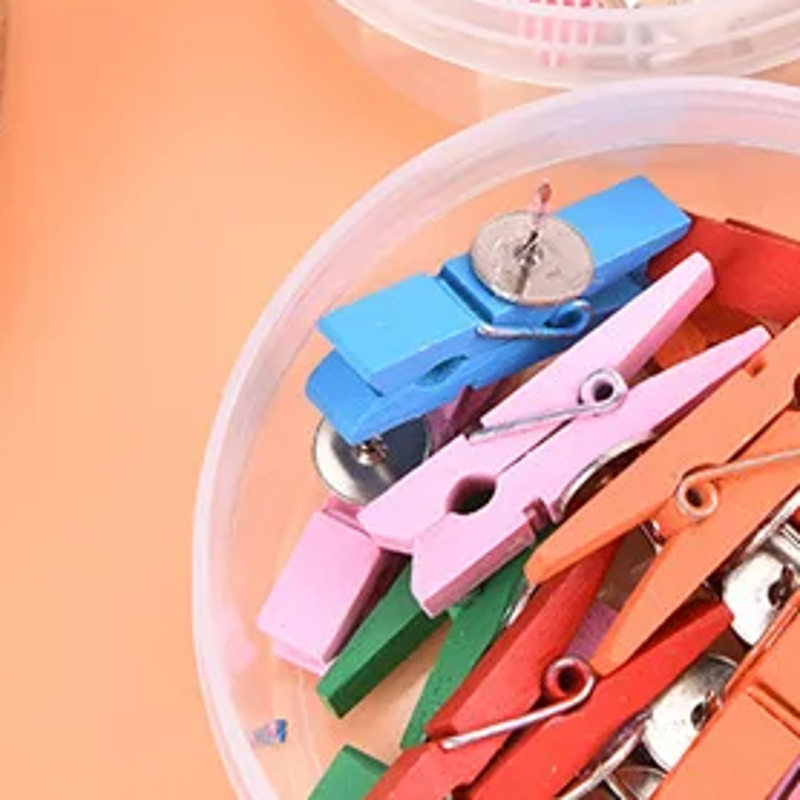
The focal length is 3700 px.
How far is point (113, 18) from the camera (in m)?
0.335
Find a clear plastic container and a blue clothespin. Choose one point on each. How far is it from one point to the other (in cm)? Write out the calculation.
Clear plastic container: at (755, 185), depth ≈ 32.2 cm
Blue clothespin: at (479, 320), depth ≈ 29.6 cm
Difference in the image plane ≈ 2.5 cm
Depth difference = 32.2 - 29.6 = 2.6 cm
Total distance = √(difference in the image plane² + depth difference²) = √(2.5² + 2.6²) = 3.6 cm
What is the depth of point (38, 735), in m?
0.310
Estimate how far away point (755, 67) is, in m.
0.312
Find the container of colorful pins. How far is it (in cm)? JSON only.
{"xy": [686, 574], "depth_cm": 28.7}
